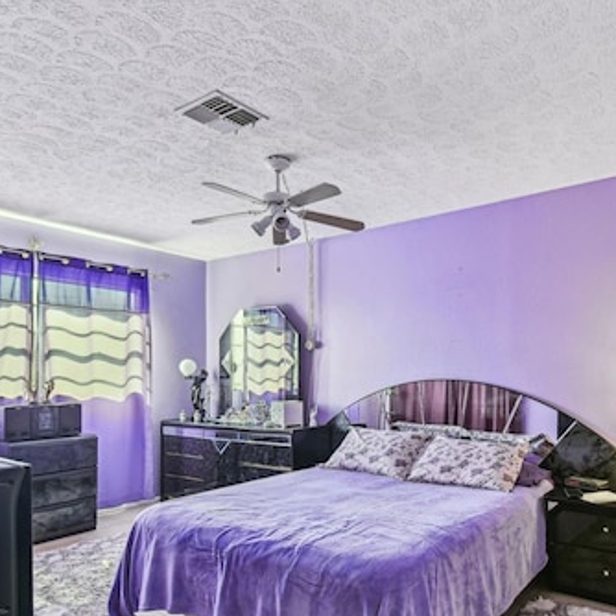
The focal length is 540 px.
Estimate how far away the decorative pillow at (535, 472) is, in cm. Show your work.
Edge pixels: (517, 476), (550, 476)
Real size ≈ 21.3 cm
Apparent size = 550 − 517 = 33 px
Distance from the camera = focal length × real size ÷ apparent size = 540 × 21.3 ÷ 33 = 348.5 cm
